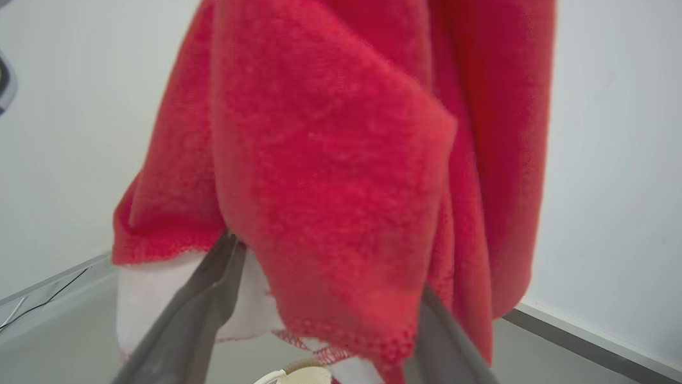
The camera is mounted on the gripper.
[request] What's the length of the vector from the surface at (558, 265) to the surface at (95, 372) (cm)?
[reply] About 91.0 centimeters.
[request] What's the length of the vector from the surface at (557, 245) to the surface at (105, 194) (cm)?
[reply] About 96.7 centimeters.
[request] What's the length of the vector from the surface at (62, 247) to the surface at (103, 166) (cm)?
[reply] About 22.3 centimeters.
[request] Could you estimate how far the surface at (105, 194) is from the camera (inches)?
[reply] About 28.1 inches.
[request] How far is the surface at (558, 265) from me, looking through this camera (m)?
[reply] About 0.551 meters.
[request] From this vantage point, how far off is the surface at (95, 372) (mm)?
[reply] About 544 millimeters.
